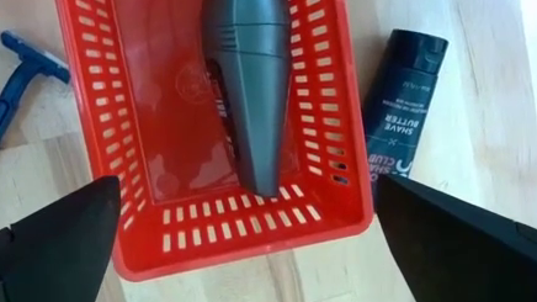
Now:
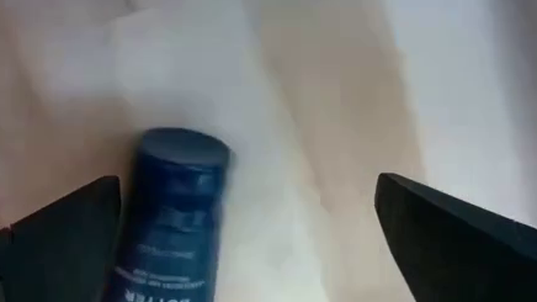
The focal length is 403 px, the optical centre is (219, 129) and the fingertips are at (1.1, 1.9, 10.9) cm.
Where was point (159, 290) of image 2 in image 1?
[406, 113]
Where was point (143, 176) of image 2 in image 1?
[406, 42]
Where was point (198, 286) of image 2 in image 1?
[424, 113]
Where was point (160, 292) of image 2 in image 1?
[406, 115]
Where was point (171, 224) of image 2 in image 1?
[421, 68]
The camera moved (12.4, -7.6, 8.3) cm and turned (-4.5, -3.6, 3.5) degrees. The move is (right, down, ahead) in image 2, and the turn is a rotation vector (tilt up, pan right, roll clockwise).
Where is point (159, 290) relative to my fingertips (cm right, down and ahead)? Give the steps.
Match in image 1: (406, 113)
Lens distortion: small
Corrected for the turn = (406, 113) rotated by (4.5, 3.6, -3.5) degrees = (437, 67)
Shift in x = 437 - 159 = 278 px
Pixels from centre = 437 - 219 = 218 px
Depth = (focal length × move right - pixels from centre × move ahead) / shift = (403 × 12.4 - 218 × 8.3) / 278 = (4997.2 - 1809.4) / 278 = 3187.8 / 278 = 11.5 cm
Right of the camera = (x - centre x) × depth / focal length = (159 - 219) × 11.5 / 403 = -1.7 cm
Down from the camera = (y - centre y) × depth / focal length = (290 - 129) × 11.5 / 403 = 4.6 cm
Offset = (right, down, depth) - fingertips = (-1.7, 4.6, 11.5) - (1.1, 1.9, 10.9) = (-2.8, 2.7, 0.6) cm
If I closed now, would that point be between the fingertips? no
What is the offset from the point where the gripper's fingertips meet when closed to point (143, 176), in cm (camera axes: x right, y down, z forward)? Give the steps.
Match in image 1: (406, 42)
Lens distortion: small
Corrected for the turn = (406, 42) rotated by (4.5, 3.6, -3.5) degrees = (435, -8)
Shift in x = 435 - 143 = 292 px
Pixels from centre = 435 - 219 = 216 px
Depth = (focal length × move right - pixels from centre × move ahead) / shift = (403 × 12.4 - 216 × 8.3) / 292 = (4997.2 - 1792.8) / 292 = 3204.4 / 292 = 11.0 cm
Right of the camera = (x - centre x) × depth / focal length = (143 - 219) × 11.0 / 403 = -2.1 cm
Down from the camera = (y - centre y) × depth / focal length = (176 - 129) × 11.0 / 403 = 1.3 cm
Offset = (right, down, depth) - fingertips = (-2.1, 1.3, 11.0) - (1.1, 1.9, 10.9) = (-3.2, -0.6, 0.1) cm
If I closed now, would that point be between the fingertips? maybe
